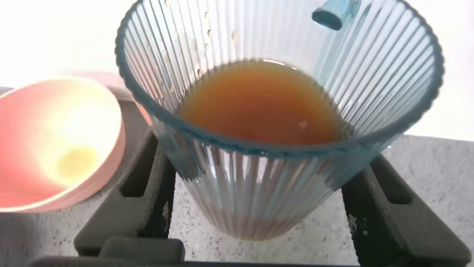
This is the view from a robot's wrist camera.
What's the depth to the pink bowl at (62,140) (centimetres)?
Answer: approximately 29 centimeters
